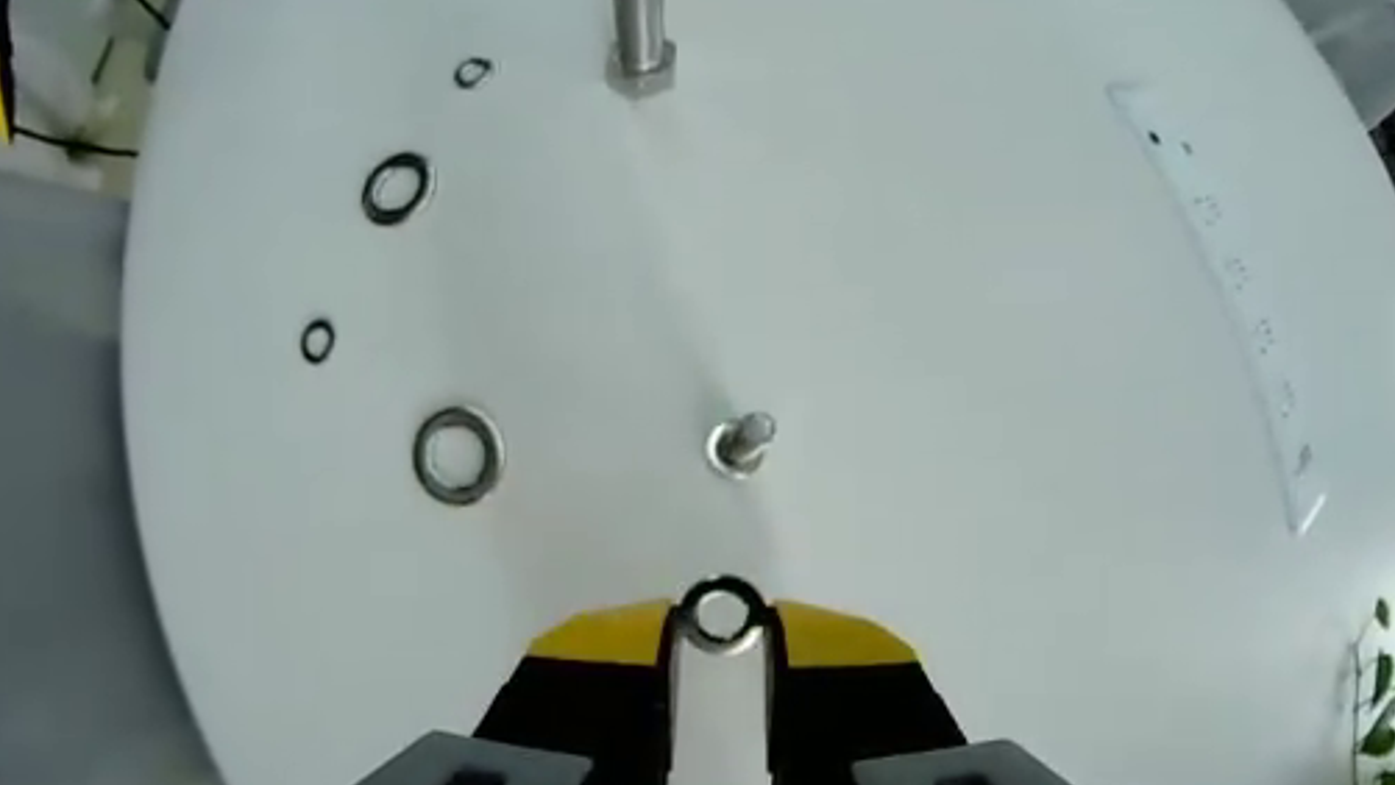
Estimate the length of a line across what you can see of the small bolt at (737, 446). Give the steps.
Real span ≈ 2.7 cm
Endpoints: (714, 469), (768, 416)
Span in pixels = sqrt((768 - 714)^2 + (469 - 416)^2) = 76 px
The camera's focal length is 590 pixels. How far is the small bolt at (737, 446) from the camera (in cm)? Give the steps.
Distance from the camera = focal length * real span / span in pixels = 590 * 2.7 / 76 = 21.0 cm
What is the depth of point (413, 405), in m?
0.20
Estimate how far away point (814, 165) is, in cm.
23.3
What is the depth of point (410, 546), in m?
0.19
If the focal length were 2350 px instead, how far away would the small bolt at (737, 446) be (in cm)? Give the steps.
Distance from the camera = focal length * real span / span in pixels = 2350 * 2.7 / 76 = 83.5 cm
